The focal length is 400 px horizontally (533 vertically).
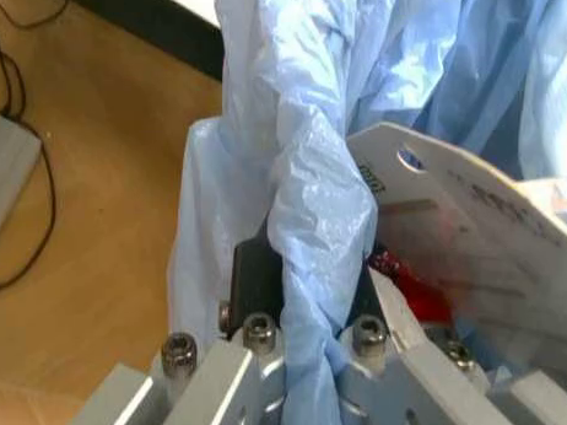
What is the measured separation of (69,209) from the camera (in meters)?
0.906

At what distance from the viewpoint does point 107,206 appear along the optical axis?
3.149ft

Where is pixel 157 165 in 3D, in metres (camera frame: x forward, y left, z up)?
(1.084, 0.348, 0.097)

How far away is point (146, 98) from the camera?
3.762 ft

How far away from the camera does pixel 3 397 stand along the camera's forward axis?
707 mm

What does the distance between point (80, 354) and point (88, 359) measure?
0.019m

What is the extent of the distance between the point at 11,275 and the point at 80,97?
40.6 centimetres

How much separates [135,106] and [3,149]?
14.35 inches

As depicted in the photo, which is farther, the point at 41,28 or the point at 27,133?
the point at 41,28

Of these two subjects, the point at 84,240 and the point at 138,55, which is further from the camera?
the point at 138,55

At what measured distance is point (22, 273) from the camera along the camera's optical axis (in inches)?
31.53

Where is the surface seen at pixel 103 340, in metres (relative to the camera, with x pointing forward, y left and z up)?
(0.841, 0.394, -0.211)

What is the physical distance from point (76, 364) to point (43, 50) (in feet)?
2.070

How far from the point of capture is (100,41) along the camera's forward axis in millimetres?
1130

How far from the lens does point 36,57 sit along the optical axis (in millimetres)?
999

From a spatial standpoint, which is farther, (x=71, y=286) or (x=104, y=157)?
(x=104, y=157)

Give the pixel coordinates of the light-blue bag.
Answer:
[317,215]

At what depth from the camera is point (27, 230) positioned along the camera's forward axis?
32.93 inches
